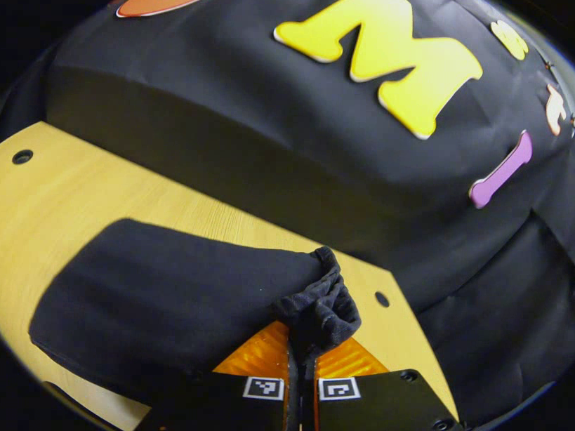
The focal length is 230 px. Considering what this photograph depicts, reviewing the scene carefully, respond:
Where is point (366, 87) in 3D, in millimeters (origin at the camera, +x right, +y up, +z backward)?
(113, 224, -275)

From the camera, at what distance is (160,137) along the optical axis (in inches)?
11.77

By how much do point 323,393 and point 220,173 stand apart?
1.193 ft

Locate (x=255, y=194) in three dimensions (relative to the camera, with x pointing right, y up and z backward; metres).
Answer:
(-0.056, 0.043, -0.390)

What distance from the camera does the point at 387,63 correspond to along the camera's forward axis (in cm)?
24.1

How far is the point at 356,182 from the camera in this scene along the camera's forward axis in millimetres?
380

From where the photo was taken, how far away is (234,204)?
15.93 inches

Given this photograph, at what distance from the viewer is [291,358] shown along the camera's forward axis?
86 mm

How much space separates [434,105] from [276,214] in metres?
0.37

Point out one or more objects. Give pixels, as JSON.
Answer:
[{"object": "wooden table", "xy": [36, 202]}, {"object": "dark jeans", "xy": [161, 300]}, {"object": "bunched cuffs", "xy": [318, 307]}]

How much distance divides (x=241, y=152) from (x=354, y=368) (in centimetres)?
33.9

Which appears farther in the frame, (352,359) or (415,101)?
(415,101)

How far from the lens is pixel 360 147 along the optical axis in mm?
339

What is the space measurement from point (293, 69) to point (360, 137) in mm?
162

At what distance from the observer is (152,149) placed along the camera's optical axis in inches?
12.38

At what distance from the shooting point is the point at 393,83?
26.2 cm

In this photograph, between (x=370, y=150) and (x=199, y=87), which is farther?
(x=370, y=150)

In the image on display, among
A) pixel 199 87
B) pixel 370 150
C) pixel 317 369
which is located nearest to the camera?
pixel 317 369
